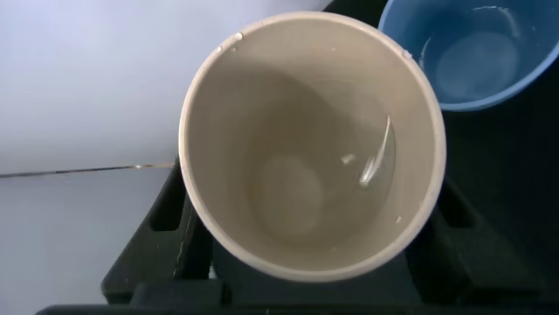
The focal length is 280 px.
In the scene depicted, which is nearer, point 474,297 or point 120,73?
point 474,297

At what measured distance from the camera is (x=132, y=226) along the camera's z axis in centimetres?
38.4

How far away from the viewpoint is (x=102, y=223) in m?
0.361

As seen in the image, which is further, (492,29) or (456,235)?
(492,29)

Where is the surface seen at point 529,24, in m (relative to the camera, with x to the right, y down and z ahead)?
(0.165, -0.086, 0.181)

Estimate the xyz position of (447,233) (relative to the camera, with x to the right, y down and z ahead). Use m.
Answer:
(0.047, 0.021, 0.076)

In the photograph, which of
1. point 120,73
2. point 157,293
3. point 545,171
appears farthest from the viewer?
point 120,73

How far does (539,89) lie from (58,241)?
0.470 m

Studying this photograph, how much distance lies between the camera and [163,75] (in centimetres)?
30.5

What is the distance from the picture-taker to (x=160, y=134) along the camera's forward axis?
38.7 centimetres

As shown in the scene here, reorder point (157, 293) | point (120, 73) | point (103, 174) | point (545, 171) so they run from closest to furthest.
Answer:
1. point (157, 293)
2. point (545, 171)
3. point (120, 73)
4. point (103, 174)

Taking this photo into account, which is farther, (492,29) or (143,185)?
(143,185)

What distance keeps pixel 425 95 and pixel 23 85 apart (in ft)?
1.014

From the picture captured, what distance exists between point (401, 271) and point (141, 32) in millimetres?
313

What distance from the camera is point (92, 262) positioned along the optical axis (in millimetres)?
334

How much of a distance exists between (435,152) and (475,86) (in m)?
0.183

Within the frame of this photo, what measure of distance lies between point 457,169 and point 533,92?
0.070 meters

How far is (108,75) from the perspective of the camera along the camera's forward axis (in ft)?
0.895

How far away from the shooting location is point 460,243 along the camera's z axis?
0.073 meters

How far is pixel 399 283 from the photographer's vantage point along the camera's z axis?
24.3 cm

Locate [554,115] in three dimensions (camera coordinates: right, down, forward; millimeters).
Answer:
(187, -27, 186)

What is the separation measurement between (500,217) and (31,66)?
388mm

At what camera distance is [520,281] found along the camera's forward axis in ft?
0.211
